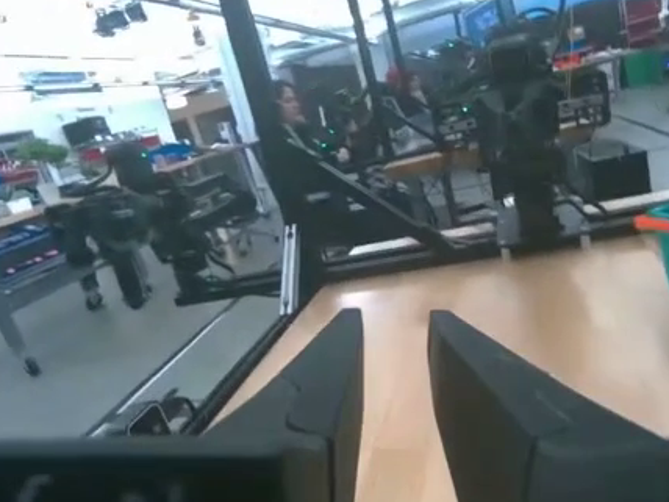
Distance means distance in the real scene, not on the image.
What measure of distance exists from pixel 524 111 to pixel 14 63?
17.166ft

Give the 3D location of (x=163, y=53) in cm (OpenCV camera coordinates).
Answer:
(-168.4, -194.4, 507.3)

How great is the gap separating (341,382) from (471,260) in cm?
70.7

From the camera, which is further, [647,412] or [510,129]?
[510,129]

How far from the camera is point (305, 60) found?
429.7cm

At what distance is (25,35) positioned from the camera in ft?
14.880

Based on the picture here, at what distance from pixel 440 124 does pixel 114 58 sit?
5.140m

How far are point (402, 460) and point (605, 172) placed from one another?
7.875 feet

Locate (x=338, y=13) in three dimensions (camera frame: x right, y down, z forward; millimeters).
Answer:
(37, -2001, 4284)

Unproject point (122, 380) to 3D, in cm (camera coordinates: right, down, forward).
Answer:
(-105.9, 65.1, 257.6)

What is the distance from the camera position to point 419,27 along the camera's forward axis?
108.93 inches

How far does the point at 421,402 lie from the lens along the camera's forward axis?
1.448ft

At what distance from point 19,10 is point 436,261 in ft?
16.879

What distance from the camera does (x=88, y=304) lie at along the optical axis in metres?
4.223

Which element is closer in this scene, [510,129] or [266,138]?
[510,129]

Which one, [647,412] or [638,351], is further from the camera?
[638,351]

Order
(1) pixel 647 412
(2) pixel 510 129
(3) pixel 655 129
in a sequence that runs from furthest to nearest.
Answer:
(3) pixel 655 129 → (2) pixel 510 129 → (1) pixel 647 412

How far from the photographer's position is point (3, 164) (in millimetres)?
3814

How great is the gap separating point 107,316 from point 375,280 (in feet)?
11.428

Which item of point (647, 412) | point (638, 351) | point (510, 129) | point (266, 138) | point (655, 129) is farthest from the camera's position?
point (655, 129)

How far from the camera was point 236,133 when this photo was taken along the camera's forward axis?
490.4 cm

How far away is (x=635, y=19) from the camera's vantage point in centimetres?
441.7

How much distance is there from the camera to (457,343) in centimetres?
8.6
